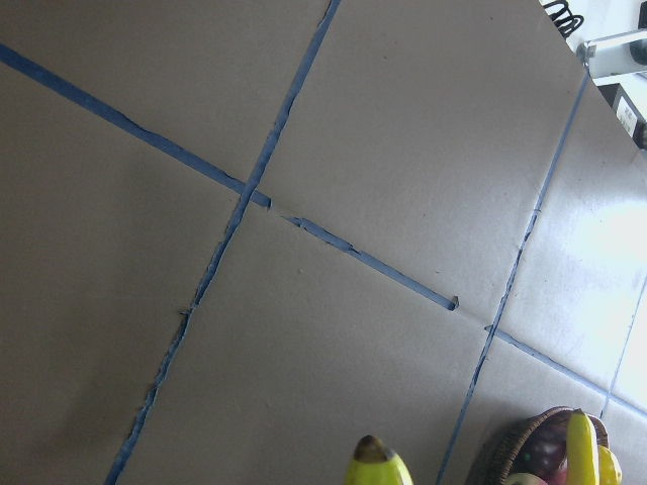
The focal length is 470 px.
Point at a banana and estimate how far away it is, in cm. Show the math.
Location: (580, 431)
Endpoints: (567, 447), (596, 447)
Apparent span = 596 - 567 = 29 px
True span ≈ 3.7 cm
Distance from the camera = focal length · true span / apparent span = 470 · 3.7 / 29 = 60.0 cm
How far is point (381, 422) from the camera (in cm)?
51.5
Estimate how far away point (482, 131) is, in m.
0.556
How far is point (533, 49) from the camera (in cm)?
59.5
